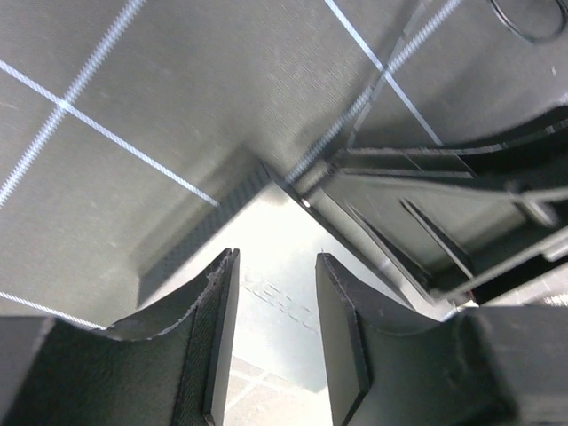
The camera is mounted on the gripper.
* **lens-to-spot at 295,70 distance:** 0.16 metres
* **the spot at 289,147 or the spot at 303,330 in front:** the spot at 289,147
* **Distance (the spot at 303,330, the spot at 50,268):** 0.15 metres
